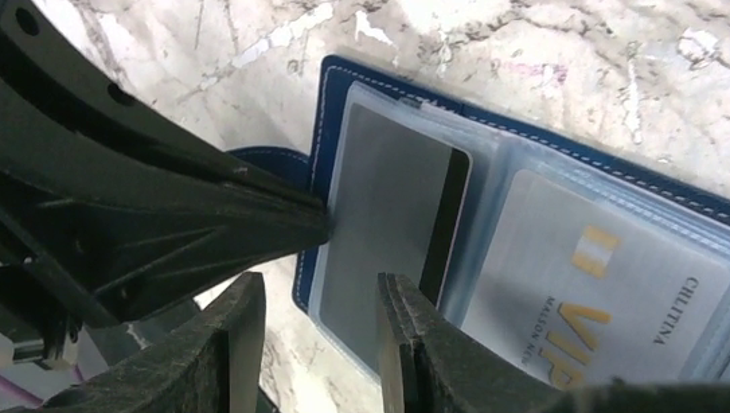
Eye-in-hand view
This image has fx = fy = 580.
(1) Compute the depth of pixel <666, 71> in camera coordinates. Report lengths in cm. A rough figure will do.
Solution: 14 centimetres.
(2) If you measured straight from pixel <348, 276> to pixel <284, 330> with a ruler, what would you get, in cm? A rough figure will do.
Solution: 7 centimetres.
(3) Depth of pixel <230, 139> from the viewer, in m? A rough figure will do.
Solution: 0.26 metres.
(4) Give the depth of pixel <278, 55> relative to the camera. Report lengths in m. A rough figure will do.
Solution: 0.23 metres.
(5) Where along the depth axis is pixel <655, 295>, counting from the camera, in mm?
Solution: 134 millimetres.
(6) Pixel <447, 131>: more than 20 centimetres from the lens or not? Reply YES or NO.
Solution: NO.
